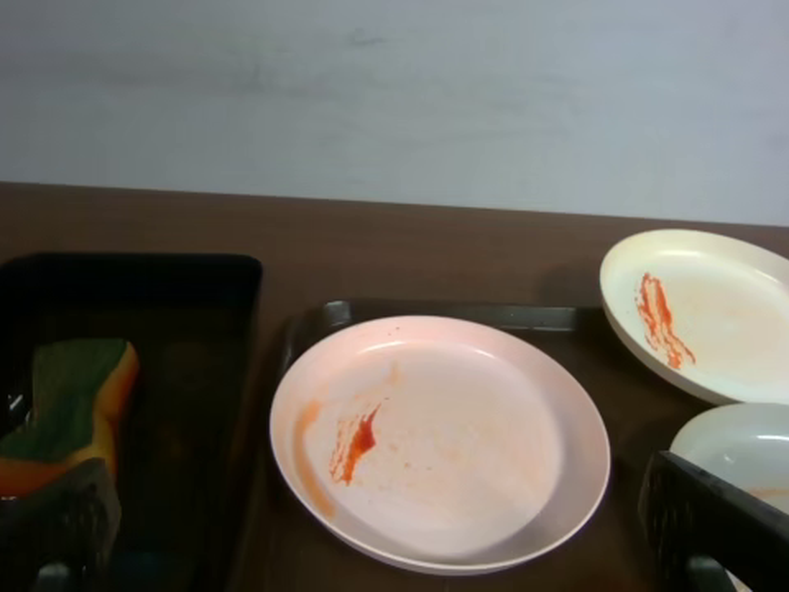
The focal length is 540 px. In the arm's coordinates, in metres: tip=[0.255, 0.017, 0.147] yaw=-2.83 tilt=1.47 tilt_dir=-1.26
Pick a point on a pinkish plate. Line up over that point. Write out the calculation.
Pinkish plate: at (439, 434)
Where the gripper would land: below the image
Offset right in the image ≈ 0.042 m
Offset up in the image ≈ 0.160 m
Image right, in the arm's axes = (cos(yaw), sin(yaw)) = (cos(-2.83), sin(-2.83)) = (-0.952, -0.307)
Image up, in the arm's axes = (-sin(yaw), cos(yaw)) = (0.307, -0.952)
Move = offset right × image right + offset up × image up = 0.042 × (-0.952, -0.307) + 0.160 × (0.307, -0.952) = (0.009, -0.165) m
Goal = tip + move = (0.255, 0.017) + (0.009, -0.165) = (0.264, -0.148) m
Length of the move = √(0.009² + (-0.165)²) = 0.165 m
Lined up before the move (within 0.02 m)? 0.165 ≥ 0.02, so no
